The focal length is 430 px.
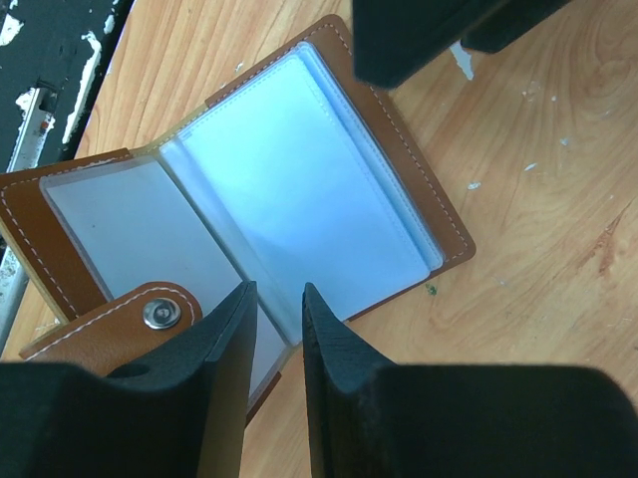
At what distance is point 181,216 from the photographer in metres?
0.152

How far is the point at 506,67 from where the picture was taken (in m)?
0.156

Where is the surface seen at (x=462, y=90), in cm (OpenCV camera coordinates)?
(5.2, -5.4, 15.9)

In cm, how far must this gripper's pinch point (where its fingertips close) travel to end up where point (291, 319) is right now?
2.4

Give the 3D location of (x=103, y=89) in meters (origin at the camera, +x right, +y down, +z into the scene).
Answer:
(-0.085, -0.059, 0.163)

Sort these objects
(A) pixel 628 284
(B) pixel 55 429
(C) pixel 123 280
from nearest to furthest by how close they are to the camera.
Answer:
(B) pixel 55 429
(C) pixel 123 280
(A) pixel 628 284

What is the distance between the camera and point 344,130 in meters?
0.154

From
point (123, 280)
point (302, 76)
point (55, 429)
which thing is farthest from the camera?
point (302, 76)

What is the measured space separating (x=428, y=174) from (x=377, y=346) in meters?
0.075

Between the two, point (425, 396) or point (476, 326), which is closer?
point (425, 396)

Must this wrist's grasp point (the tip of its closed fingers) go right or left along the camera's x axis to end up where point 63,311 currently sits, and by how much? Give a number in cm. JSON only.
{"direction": "left", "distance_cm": 4.8}

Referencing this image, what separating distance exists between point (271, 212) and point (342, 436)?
0.119 m

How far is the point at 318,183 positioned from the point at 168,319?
7.4 cm

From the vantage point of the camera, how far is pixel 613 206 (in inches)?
6.55

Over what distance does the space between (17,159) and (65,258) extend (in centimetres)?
9.8

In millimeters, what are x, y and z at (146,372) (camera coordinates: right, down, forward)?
(-29, 23, 71)

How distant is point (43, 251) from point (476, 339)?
0.160 meters

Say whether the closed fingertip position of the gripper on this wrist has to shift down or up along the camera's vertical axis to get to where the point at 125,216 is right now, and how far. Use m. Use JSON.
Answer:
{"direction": "up", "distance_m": 0.026}

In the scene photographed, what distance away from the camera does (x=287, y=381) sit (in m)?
0.191

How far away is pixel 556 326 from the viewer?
17.9 cm

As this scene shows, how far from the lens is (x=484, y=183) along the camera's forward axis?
166mm

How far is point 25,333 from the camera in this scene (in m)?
0.191

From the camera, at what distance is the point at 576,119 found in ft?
0.523

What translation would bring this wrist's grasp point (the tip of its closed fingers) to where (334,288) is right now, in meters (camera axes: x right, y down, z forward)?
(0.021, 0.000, 0.017)

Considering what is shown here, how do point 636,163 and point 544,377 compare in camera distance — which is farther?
point 636,163

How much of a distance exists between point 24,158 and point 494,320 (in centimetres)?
20.7

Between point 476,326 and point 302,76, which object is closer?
point 302,76
